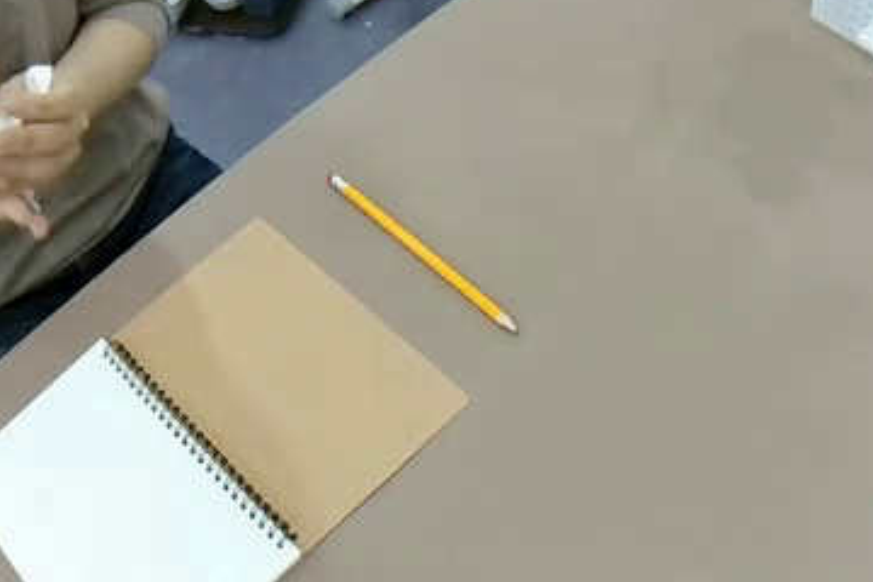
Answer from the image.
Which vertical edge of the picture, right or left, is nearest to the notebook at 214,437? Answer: left
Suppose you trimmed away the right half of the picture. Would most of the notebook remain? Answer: yes
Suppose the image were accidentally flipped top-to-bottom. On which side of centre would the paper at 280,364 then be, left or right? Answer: left
